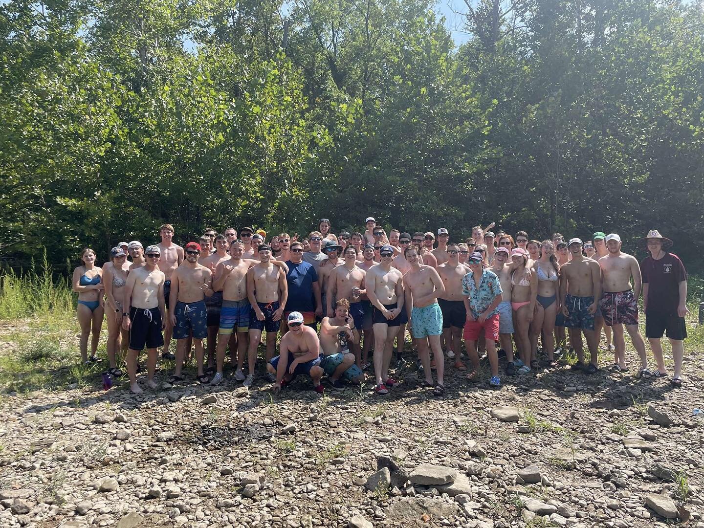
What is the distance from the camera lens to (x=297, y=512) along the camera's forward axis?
4199mm

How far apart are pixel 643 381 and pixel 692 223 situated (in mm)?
12231

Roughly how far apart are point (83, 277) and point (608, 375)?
8.25 meters

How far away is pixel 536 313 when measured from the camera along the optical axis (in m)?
7.71

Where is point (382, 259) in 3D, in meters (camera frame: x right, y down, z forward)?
(0.44, -0.06, 7.03)

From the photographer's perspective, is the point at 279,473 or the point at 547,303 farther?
the point at 547,303

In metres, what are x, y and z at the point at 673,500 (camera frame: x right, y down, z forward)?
(2.80, 2.06, 4.21)

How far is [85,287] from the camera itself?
7.64 metres

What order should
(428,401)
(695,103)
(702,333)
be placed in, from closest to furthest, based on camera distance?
(428,401)
(702,333)
(695,103)

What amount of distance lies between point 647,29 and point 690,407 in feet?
51.3

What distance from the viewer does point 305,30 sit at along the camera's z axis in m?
27.1

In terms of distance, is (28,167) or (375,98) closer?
(28,167)

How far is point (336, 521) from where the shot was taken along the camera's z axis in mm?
4078

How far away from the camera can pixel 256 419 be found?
231 inches

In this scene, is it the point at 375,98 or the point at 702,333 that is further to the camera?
the point at 375,98

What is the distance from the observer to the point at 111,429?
570 cm

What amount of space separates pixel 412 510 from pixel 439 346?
9.68 feet

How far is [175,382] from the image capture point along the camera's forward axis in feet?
23.2

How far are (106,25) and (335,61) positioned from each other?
11537mm

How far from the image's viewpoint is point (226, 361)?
26.3ft

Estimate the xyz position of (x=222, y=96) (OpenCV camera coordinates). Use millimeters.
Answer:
(-3966, -5136, 14875)

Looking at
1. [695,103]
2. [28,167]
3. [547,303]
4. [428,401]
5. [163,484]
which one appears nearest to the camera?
[163,484]

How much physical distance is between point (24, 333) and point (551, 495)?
32.9 feet
